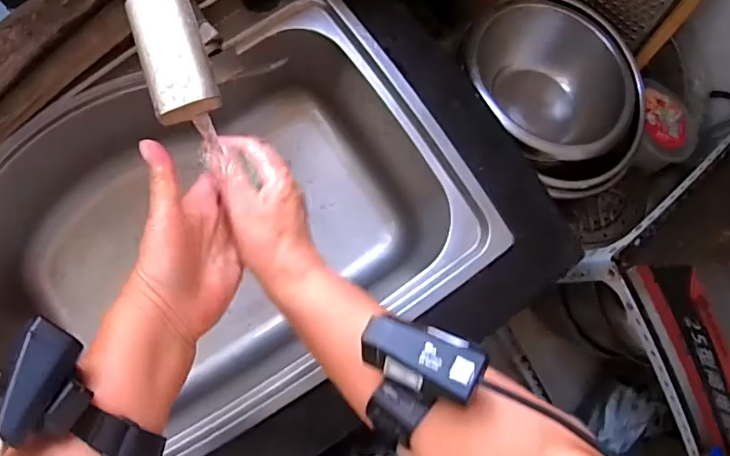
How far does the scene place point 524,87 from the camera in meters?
0.79

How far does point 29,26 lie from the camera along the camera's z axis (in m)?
0.41

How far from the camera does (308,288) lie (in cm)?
36.7

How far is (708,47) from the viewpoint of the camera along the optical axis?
0.72 meters

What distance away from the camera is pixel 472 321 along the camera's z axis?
58.4 centimetres

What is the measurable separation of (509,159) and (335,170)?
0.831 ft

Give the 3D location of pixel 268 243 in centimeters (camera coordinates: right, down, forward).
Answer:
(-6.5, 1.1, 37.7)

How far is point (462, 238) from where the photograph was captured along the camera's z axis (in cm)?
58.7

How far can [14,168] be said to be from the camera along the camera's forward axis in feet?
2.00

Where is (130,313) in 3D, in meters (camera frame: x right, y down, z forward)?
(-0.138, 0.051, 0.308)

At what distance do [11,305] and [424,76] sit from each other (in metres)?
0.61

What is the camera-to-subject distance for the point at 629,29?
756 mm

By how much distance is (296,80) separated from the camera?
70.9cm

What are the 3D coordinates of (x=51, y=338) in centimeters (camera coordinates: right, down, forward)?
(-16.1, 5.8, 25.2)
